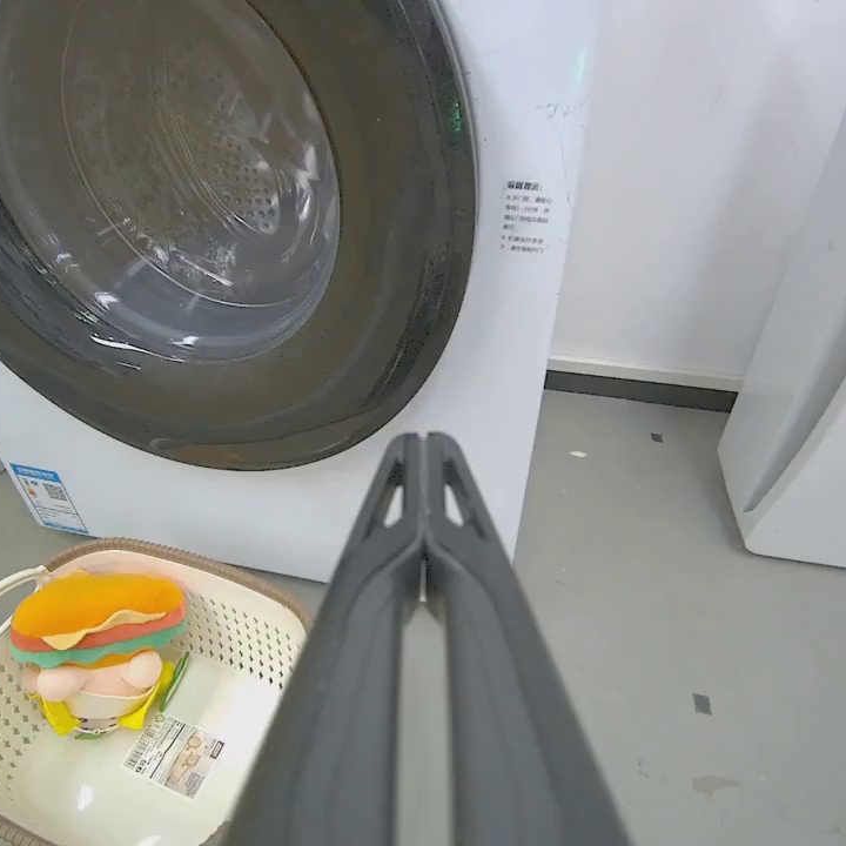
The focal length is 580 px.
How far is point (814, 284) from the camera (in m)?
0.611
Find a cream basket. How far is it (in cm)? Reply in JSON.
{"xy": [52, 789], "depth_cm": 51.5}
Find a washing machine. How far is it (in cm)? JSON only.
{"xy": [219, 197], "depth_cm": 46.2}
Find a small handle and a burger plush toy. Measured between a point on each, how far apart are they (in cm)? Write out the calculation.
Small handle: pixel (35, 573), depth: about 52.7 cm
Burger plush toy: pixel (99, 620), depth: about 49.4 cm
Gap across the image: about 8.3 cm
Depth gap = 52.7 - 49.4 = 3.3 cm
Total distance = sqrt(gap across the image^2 + depth gap^2) = sqrt(8.3^2 + 3.3^2) = 8.9 cm
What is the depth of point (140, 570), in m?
0.562
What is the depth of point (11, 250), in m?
0.485
